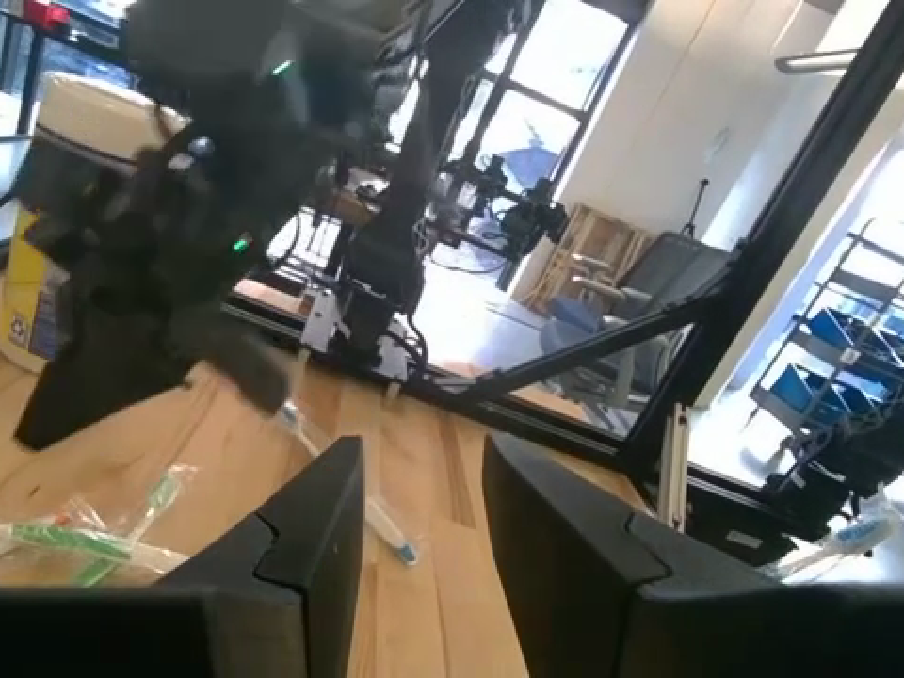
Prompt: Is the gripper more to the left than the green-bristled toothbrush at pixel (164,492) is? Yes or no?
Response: No.

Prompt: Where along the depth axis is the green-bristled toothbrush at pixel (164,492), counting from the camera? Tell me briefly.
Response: Around 39.9 centimetres.

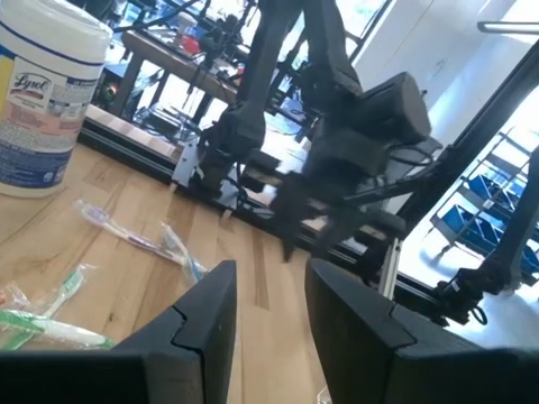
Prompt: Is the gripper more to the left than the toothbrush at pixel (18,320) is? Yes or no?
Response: No.

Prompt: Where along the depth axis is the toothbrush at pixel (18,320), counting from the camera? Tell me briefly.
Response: Around 29.4 centimetres.

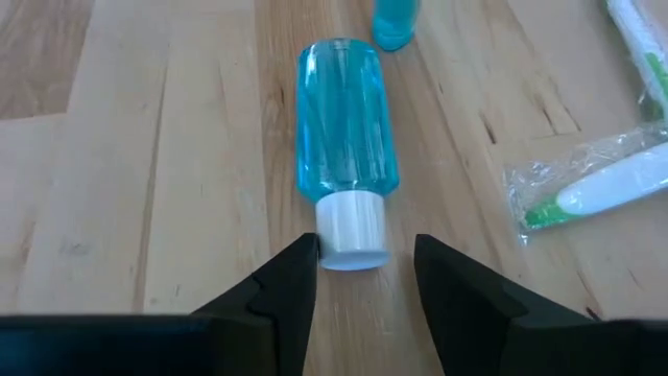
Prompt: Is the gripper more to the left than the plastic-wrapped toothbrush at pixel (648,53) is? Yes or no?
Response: Yes.

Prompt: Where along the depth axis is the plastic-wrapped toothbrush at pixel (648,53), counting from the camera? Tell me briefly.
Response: Around 14.5 centimetres.

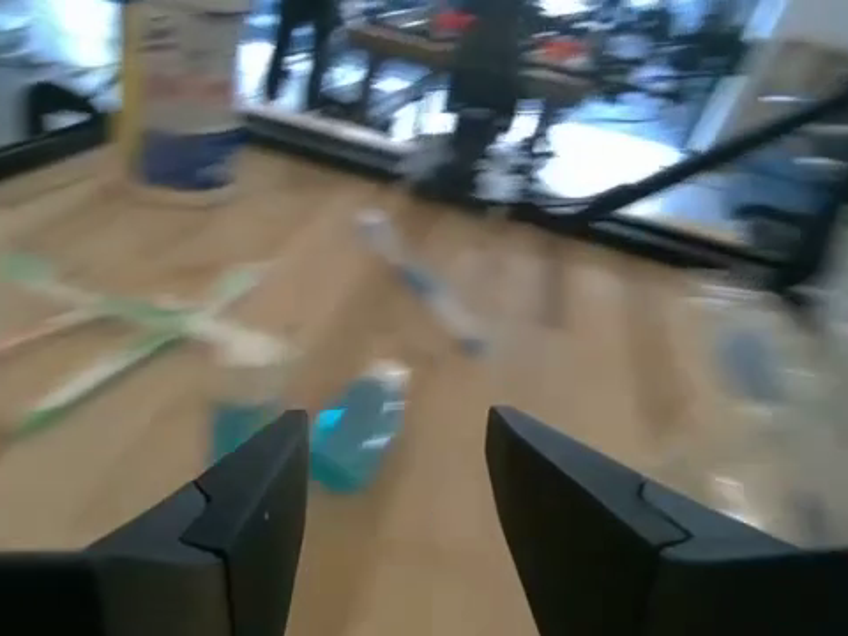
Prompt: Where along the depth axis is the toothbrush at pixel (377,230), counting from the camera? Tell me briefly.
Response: Around 54.0 centimetres.

